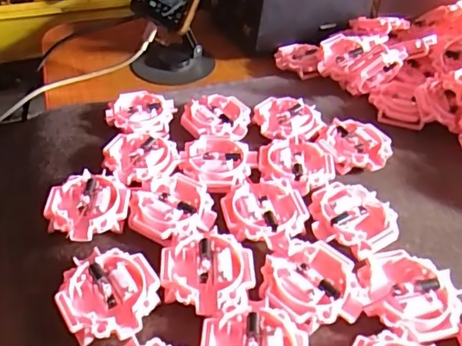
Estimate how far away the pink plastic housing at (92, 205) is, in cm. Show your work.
Endpoints: (44, 205), (129, 204)
Actual span ≈ 5.5 cm
Span in the image = √((129 − 44)² + (205 − 204)²) = 85 px
Focal length ≈ 510 px
Depth = focal length × actual span / span in the image = 510 × 5.5 / 85 = 33.0 cm
